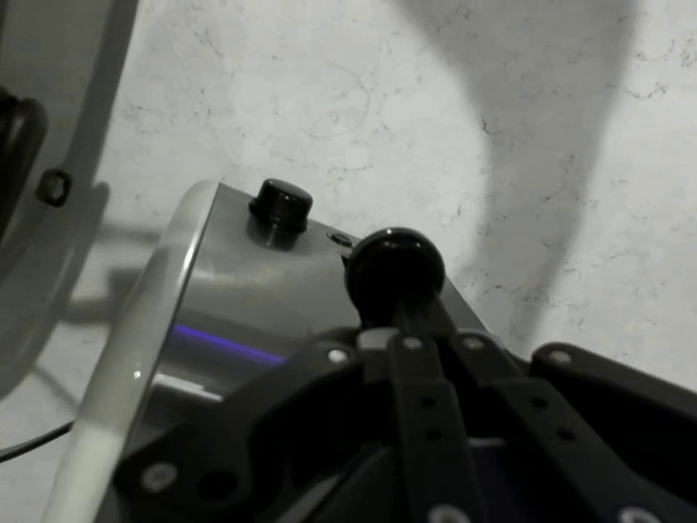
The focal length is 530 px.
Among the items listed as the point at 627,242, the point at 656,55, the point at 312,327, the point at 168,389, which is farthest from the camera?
the point at 627,242

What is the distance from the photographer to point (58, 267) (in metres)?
0.293

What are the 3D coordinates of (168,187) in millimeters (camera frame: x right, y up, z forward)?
(-98, 41, 285)

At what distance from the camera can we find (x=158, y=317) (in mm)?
135

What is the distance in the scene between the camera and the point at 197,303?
144mm

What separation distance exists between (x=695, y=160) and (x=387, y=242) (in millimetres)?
252

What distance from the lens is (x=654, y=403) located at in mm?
107

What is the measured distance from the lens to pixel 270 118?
279mm

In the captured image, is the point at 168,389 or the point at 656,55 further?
the point at 656,55

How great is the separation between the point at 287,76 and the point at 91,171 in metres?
0.115

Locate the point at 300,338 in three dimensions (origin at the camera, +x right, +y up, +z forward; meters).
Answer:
(-0.014, -0.023, 0.155)

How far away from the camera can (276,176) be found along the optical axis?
29.0 centimetres

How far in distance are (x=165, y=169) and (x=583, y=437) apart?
247mm

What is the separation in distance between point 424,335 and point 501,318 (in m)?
0.226

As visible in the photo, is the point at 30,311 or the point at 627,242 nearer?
the point at 30,311

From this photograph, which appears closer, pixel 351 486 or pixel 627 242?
pixel 351 486

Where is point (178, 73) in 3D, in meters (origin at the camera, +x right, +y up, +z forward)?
(-0.086, 0.095, 0.264)

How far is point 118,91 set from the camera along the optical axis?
264 mm

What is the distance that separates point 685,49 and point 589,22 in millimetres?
58

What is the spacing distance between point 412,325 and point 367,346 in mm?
14

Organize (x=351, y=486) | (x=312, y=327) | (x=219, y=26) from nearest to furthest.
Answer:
1. (x=351, y=486)
2. (x=312, y=327)
3. (x=219, y=26)

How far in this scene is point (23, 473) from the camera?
0.337m

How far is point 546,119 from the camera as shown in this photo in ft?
0.987
